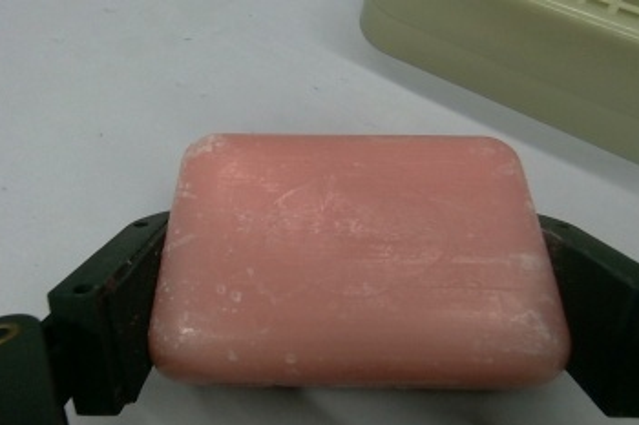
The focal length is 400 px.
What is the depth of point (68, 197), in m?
0.12
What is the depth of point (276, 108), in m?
0.13
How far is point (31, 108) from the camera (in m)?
0.13
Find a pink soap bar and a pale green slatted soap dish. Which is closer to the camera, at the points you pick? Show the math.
Pink soap bar: at (356, 274), depth ≈ 6.8 cm
Pale green slatted soap dish: at (586, 62), depth ≈ 10.7 cm
Depths: 6.8 < 10.7
Closer: pink soap bar
